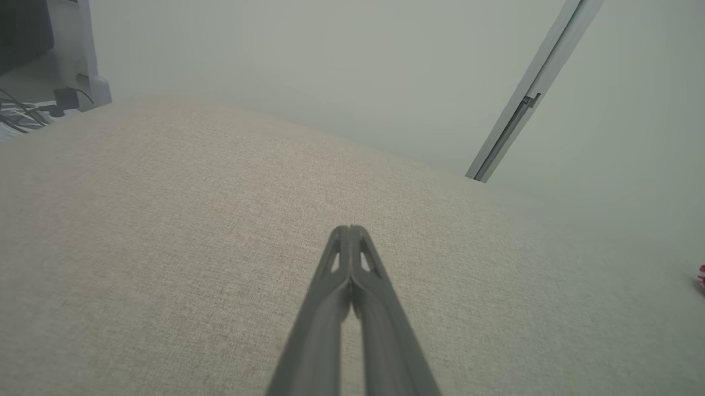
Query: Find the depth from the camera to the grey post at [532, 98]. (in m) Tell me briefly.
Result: I'd say 0.688 m.
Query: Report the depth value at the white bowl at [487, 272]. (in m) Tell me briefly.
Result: I can't find the white bowl in this picture.
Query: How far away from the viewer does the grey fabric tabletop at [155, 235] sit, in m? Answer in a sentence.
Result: The camera is 0.207 m from the grey fabric tabletop at [155, 235].
